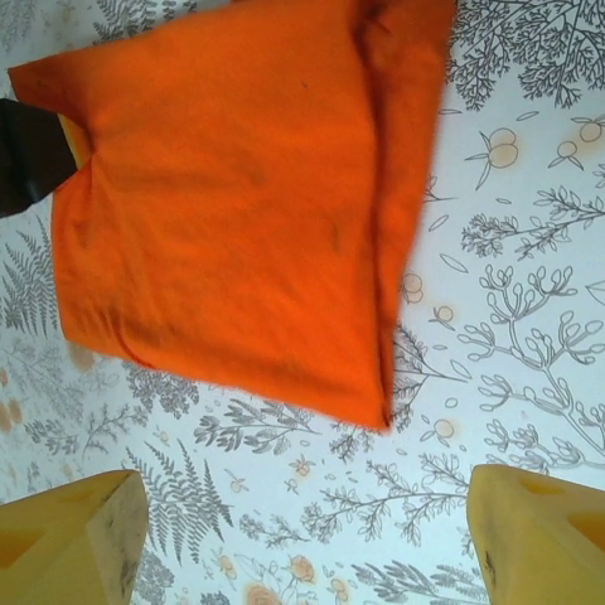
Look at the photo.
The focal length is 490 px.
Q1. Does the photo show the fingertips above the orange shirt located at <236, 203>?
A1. no

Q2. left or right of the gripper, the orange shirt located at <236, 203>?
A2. left

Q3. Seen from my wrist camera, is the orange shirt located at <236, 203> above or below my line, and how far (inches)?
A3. up by 0.3

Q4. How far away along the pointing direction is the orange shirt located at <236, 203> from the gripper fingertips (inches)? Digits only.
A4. 7.5

